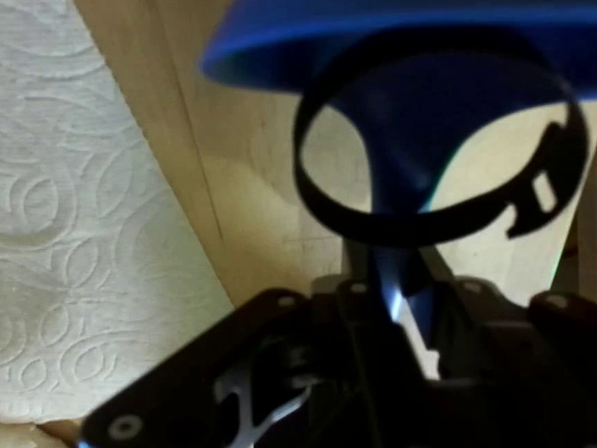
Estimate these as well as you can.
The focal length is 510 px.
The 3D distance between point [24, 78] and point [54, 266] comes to 2.9 inches.
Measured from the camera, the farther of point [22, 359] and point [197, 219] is point [22, 359].
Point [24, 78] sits 5.7 inches from the camera.
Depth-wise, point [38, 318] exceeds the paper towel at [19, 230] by 1.1 inches.
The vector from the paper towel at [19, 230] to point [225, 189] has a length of 3.0 inches.
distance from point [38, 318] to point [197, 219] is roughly 3.3 inches
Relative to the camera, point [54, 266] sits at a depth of 7.5 inches.
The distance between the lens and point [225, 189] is 6.9 inches.
